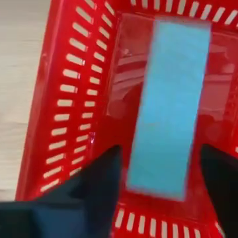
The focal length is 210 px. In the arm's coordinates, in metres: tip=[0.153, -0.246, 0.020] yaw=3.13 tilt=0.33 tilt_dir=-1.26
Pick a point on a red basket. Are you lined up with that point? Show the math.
Red basket: pixel (71, 99)
Spot straight below the gripper: (164, 143)
Error right in the image ≈ -0.043 m
Error up in the image ≈ 0.027 m
Image right, in the arm's axes = (cos(yaw), sin(yaw)) = (cos(3.13), sin(3.13)) = (-1.000, 0.012)
Image up, in the arm's axes = (-sin(yaw), cos(yaw)) = (-0.012, -1.000)
Move = error right * image right + error up * image up = -0.043 * (-1.000, 0.012) + 0.027 * (-0.012, -1.000) = (0.043, -0.028) m
New position = tip + move = (0.153, -0.246) + (0.043, -0.028) = (0.196, -0.274) m
Distance to move = sqrt(0.043^2 + (-0.028)^2) = 0.051 m
Lined up (within 0.02 m)? 0.051 >= 0.02, so no
